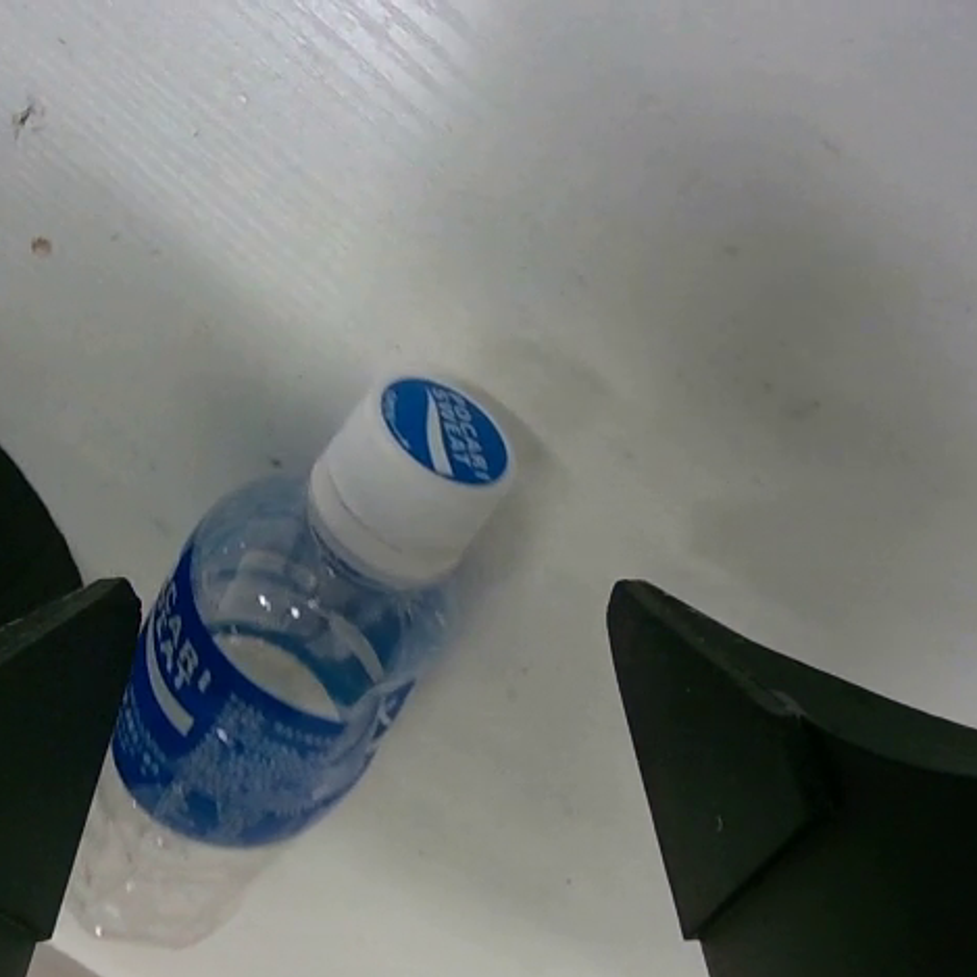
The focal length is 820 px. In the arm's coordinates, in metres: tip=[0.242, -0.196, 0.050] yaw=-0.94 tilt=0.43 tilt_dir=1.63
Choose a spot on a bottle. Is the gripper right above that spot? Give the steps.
Bottle: pixel (296, 623)
Going straight down, the gripper lands at: (388, 593)
Gap right in the picture ≈ -0.015 m
Gap up in the picture ≈ -0.003 m
Picture right, in the arm's axes = (cos(yaw), sin(yaw)) = (cos(-0.94), sin(-0.94)) = (0.590, -0.808)
Picture up, in the arm's axes = (-sin(yaw), cos(yaw)) = (0.808, 0.590)
Move = gap right × picture right + gap up × picture up = -0.015 × (0.590, -0.808) + (-0.003) × (0.808, 0.590) = (-0.011, 0.010) m
New position = tip + move = (0.242, -0.196) + (-0.011, 0.010) = (0.231, -0.186) m
Length of the move = √((-0.011)² + 0.010²) = 0.015 m
Lined up (within 0.02 m)? 0.015 < 0.02, so yes
